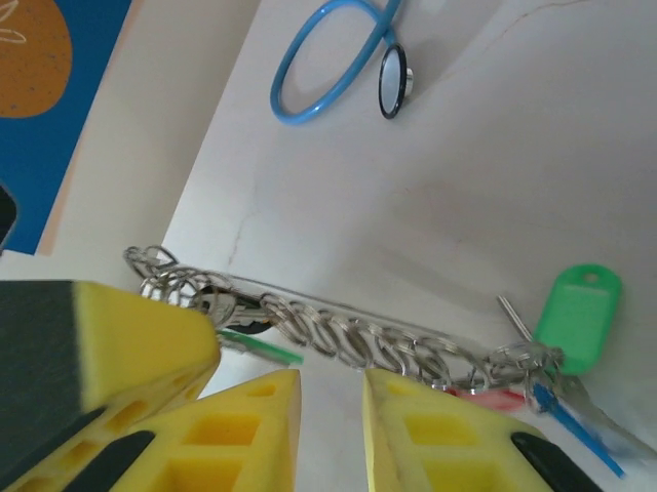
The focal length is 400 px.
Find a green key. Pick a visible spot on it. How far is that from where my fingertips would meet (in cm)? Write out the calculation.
Where the fingertips would meet: pixel (332, 389), depth ≈ 9.4 cm
Green key: pixel (582, 301), depth ≈ 15.5 cm
Ahead = object depth − fingertip depth = 15.5 − 9.4 = 6.1 cm
Right of the fingertips ≈ 9.8 cm
Down from the fingertips ≈ -1.2 cm
Distance = √(ahead² + right² + down²) = √(6.1² + 9.8² + (-1.2)²) = 11.6 cm
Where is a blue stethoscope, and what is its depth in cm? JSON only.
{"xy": [395, 76], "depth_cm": 25.6}
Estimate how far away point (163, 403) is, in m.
0.110
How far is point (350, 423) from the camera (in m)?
0.227
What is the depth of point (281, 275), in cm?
31.7
